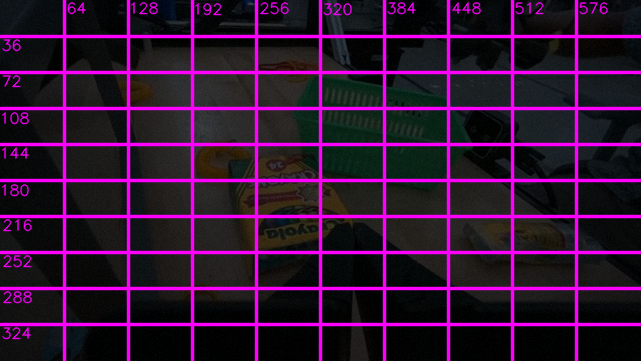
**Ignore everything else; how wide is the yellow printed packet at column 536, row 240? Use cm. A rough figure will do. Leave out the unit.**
3

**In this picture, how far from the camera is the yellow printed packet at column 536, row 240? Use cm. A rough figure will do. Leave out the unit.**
24

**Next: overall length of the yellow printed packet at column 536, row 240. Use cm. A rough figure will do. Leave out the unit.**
10

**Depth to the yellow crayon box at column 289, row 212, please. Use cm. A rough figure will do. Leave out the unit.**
22

